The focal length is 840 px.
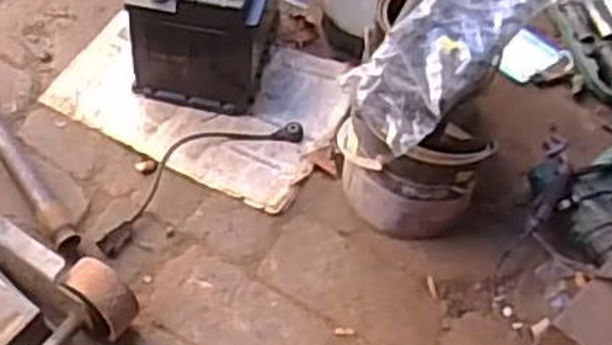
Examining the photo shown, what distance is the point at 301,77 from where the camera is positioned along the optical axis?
1.149m

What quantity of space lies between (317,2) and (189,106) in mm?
260

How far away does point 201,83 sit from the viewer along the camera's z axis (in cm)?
106.9

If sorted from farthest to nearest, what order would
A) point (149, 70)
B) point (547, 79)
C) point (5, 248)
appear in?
point (547, 79)
point (149, 70)
point (5, 248)

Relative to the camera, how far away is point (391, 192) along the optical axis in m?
0.973

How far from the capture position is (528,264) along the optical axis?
40.49 inches

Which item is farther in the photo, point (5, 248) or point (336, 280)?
point (336, 280)

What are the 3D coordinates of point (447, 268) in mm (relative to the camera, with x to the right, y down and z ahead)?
(160, 111, 1011)

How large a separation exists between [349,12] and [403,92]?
1.092ft

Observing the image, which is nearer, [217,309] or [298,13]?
[217,309]

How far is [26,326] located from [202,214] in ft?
0.858

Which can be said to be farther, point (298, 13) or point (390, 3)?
point (298, 13)

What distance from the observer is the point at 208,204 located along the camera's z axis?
1.023m

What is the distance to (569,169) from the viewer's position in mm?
1017

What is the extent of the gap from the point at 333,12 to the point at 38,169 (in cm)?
45.3

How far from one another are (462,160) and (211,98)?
34.5 centimetres

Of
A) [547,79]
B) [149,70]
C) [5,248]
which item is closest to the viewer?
[5,248]

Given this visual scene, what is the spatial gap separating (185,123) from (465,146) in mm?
351

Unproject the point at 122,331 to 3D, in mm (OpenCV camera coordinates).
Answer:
(-192, 167, 862)

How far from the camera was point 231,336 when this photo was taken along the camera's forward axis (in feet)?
3.019

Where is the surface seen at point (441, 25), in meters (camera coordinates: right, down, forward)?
(0.140, -0.156, 0.924)

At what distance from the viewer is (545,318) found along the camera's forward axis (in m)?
0.963

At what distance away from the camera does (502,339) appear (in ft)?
3.139
